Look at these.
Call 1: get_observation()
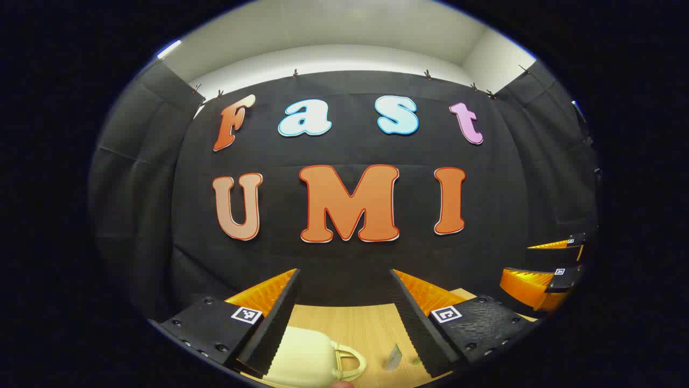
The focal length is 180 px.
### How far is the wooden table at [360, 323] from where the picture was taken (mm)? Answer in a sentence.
That's 434 mm.

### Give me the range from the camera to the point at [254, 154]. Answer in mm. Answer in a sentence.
The camera is 529 mm from the point at [254, 154].

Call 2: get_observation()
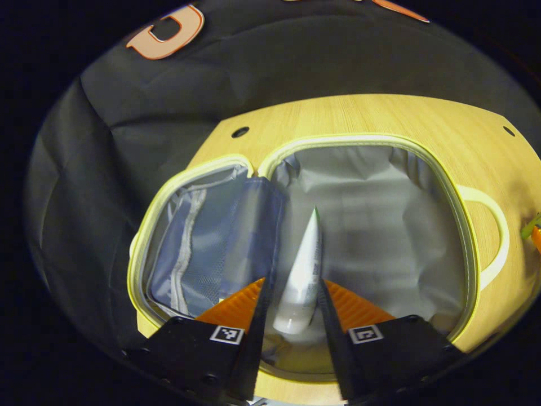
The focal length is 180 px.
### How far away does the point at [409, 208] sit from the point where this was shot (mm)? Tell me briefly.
Roughly 167 mm from the viewpoint.

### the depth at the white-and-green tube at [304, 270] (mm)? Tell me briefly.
Maybe 148 mm.

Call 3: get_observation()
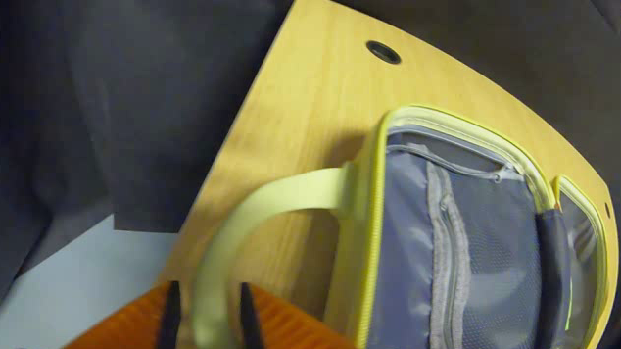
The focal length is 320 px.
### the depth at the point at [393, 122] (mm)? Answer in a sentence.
I'd estimate 193 mm.

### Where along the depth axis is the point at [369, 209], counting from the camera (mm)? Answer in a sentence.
The depth is 142 mm.

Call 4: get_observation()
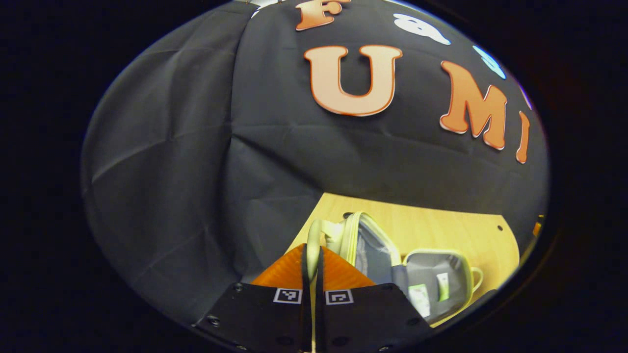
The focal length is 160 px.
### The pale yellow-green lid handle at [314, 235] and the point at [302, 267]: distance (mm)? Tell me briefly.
51 mm or so.

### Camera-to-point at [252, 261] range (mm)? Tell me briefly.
About 708 mm.

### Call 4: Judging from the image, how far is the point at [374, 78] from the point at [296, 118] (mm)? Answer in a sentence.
They're about 310 mm apart.

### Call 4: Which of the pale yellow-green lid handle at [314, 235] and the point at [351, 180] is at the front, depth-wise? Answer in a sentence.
It looks like the pale yellow-green lid handle at [314, 235] is nearer.

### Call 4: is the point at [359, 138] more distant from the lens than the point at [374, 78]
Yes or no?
yes

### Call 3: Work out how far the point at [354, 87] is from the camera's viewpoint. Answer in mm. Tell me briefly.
Somewhere near 314 mm.

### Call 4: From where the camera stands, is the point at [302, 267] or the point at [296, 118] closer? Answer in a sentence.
It's the point at [302, 267].

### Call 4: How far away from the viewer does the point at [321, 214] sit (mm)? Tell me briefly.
Maybe 562 mm.

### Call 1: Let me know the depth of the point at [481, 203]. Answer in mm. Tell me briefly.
About 547 mm from the camera.

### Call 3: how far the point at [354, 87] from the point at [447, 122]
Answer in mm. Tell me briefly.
Roughly 127 mm.

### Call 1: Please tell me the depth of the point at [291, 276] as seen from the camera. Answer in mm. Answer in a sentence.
The camera is 119 mm from the point at [291, 276].

